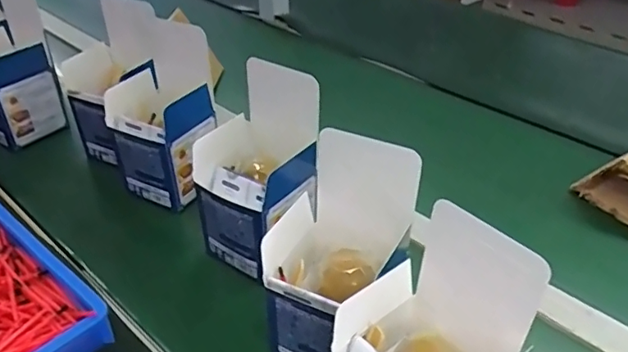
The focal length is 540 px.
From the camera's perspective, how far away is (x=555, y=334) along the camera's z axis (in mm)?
478

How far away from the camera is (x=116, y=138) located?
58.8cm

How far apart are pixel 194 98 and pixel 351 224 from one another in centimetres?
24.3

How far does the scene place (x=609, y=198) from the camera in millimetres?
592

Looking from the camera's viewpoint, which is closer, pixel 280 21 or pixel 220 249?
pixel 220 249

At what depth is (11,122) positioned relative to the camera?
655mm

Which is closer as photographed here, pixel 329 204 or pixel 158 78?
pixel 329 204

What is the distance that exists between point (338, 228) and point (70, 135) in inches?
20.26

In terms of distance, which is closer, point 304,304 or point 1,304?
point 304,304

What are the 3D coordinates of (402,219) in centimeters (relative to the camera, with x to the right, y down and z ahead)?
(6.5, 3.2, 40.0)

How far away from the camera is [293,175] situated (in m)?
0.478

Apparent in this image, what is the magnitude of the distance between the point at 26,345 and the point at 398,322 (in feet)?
0.941

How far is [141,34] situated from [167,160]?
0.223 meters

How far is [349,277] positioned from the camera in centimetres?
41.1

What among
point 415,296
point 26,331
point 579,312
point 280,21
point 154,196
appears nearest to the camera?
point 415,296

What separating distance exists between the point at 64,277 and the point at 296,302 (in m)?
0.210

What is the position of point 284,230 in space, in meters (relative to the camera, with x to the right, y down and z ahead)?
(-0.022, 0.042, 0.415)

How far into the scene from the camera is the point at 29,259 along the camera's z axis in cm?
47.2

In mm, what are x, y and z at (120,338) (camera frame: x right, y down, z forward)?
(-157, 132, 440)

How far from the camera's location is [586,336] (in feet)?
1.547

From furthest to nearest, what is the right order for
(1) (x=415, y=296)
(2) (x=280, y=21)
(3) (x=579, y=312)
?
(2) (x=280, y=21) > (3) (x=579, y=312) > (1) (x=415, y=296)

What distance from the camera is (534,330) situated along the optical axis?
48.2cm

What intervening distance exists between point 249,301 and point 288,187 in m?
0.115
